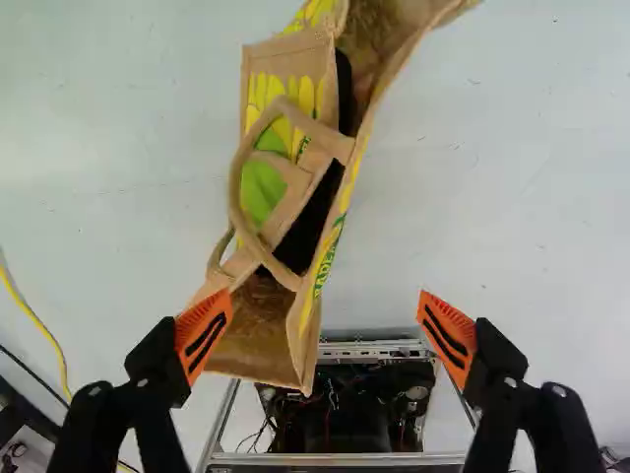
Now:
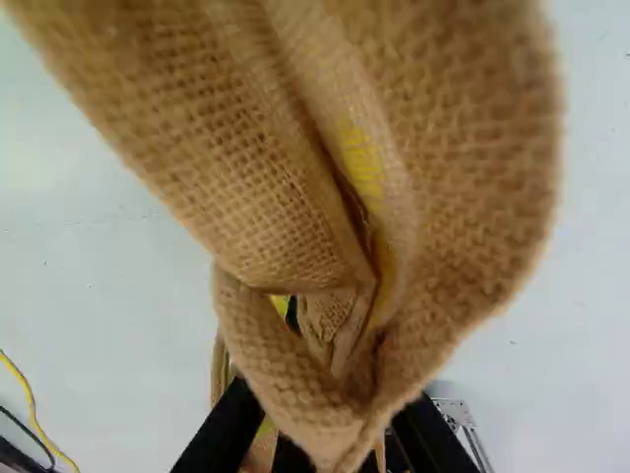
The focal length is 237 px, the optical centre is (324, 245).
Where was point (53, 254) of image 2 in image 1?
[87, 221]
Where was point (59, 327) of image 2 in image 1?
[91, 289]
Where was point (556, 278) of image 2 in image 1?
[513, 223]
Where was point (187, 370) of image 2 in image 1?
hidden
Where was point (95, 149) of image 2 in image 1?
[123, 126]
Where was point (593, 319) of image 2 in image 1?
[553, 262]
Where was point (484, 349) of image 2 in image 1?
[458, 293]
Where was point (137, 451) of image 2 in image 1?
hidden
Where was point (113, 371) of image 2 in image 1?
[138, 329]
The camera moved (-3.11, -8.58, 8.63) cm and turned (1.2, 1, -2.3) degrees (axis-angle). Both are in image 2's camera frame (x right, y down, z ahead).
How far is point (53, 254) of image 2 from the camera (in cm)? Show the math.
In image 1: (87, 221)
Lens distortion: too large to triangulate
Estimated depth ≈ 44.9 cm
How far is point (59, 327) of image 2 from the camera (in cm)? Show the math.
In image 1: (91, 289)
Lens distortion: too large to triangulate
Estimated depth ≈ 54.4 cm
